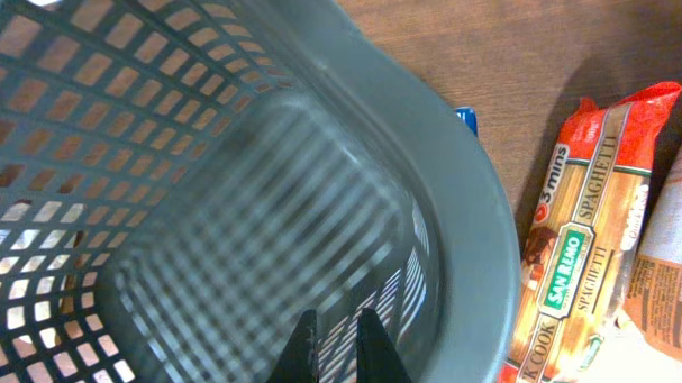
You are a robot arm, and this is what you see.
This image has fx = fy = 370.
State how much farther from the camera the point at (358,190) is than the point at (442,347).
275 mm more distance.

State how much farther from the camera the point at (500,126) is than the point at (502,326).
268 mm more distance.

From this vantage point, how far off is the spaghetti packet @ (573,273)?
Around 297 mm.

What's the range from the camera to the point at (657,90)?
Looks like 270 mm.

